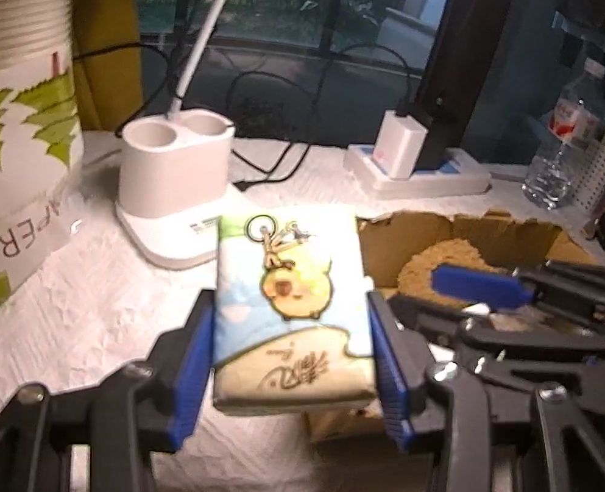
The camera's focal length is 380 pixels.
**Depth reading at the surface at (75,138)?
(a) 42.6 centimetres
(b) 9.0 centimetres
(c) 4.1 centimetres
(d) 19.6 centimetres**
d

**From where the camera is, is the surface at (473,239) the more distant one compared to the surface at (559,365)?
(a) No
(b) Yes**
b

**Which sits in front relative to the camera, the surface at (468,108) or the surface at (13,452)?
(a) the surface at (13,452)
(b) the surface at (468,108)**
a

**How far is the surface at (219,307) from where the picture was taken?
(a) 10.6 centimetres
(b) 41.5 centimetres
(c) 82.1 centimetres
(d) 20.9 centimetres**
a

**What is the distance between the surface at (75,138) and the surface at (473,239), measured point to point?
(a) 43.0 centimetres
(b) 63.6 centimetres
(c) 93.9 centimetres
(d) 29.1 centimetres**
d

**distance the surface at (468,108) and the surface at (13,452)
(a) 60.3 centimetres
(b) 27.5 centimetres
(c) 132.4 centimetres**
a

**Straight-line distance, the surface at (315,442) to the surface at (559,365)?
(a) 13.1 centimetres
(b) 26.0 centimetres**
a

